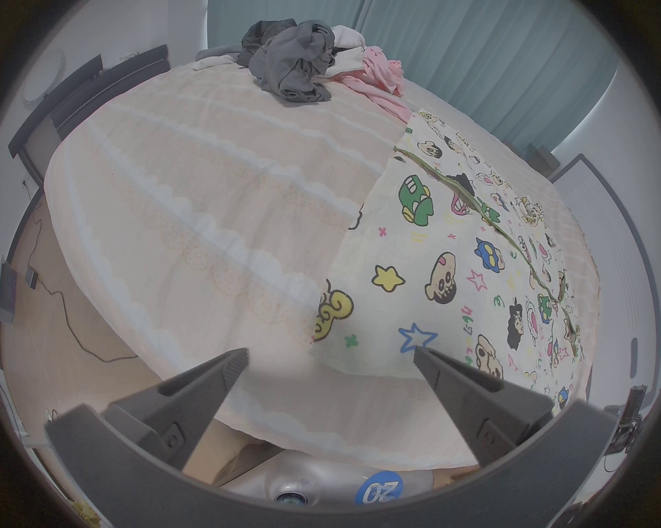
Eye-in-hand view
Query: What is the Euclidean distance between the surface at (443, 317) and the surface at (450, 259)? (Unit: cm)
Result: about 5.6 centimetres
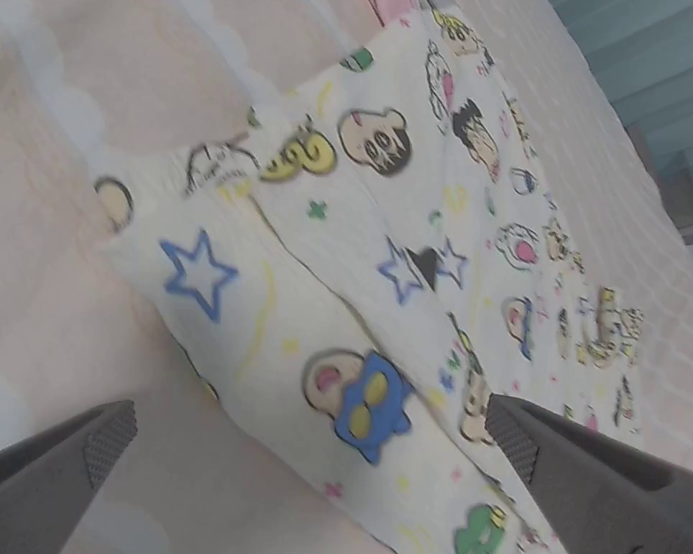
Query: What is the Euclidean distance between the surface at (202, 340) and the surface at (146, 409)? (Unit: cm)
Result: about 2.8 centimetres
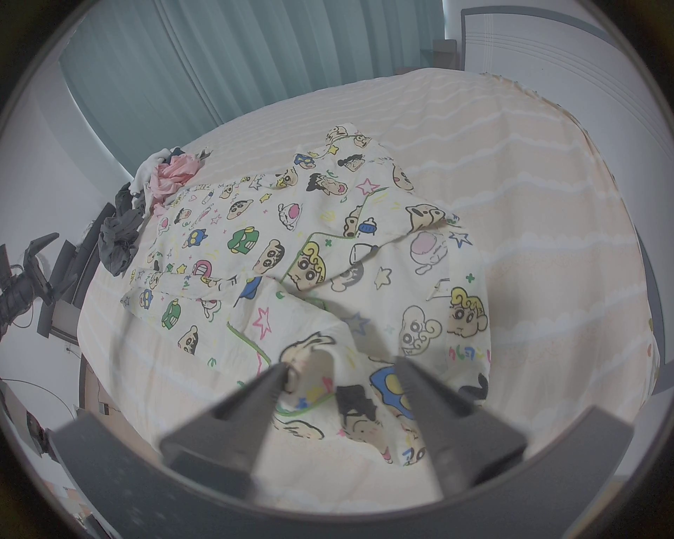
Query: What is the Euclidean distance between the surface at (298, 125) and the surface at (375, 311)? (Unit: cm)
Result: about 56.1 centimetres
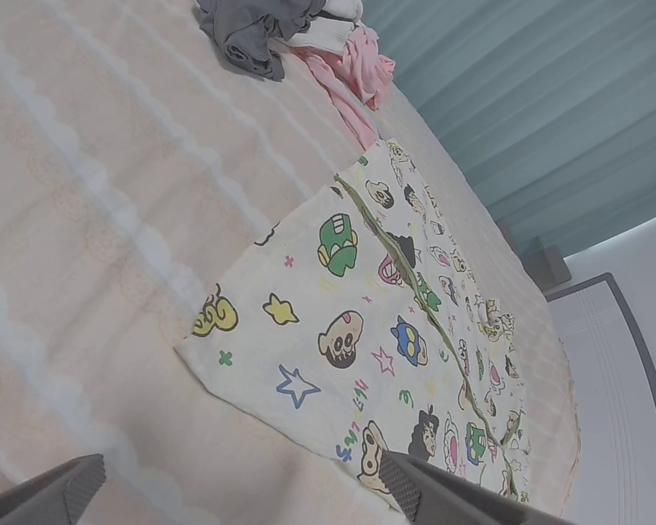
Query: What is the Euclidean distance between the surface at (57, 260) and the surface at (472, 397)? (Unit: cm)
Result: about 42.0 centimetres
